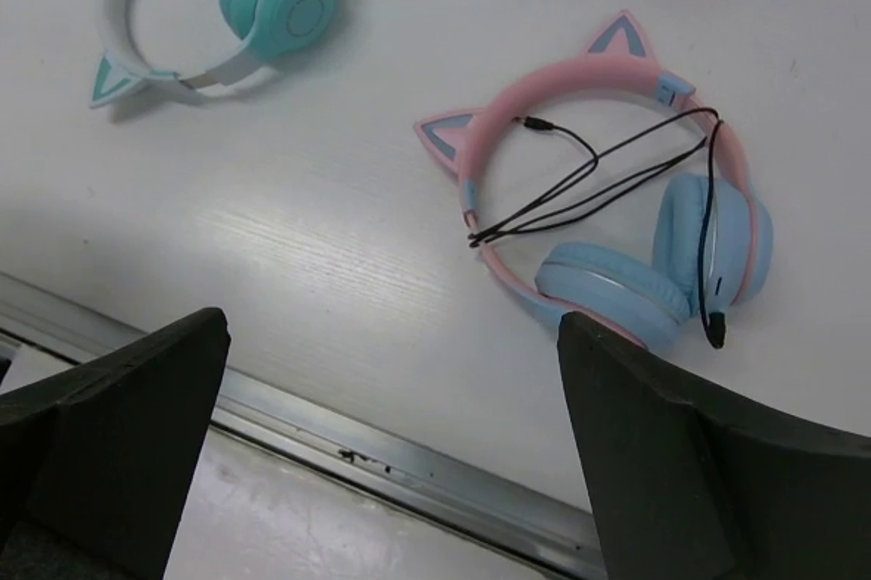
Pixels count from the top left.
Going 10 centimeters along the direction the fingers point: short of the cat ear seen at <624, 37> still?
Yes
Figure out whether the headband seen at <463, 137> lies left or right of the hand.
Right
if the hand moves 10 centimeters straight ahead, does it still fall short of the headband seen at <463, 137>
Yes
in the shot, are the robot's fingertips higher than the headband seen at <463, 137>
No
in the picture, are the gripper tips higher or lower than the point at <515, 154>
Lower
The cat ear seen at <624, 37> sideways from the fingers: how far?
Right by 14.9 centimeters
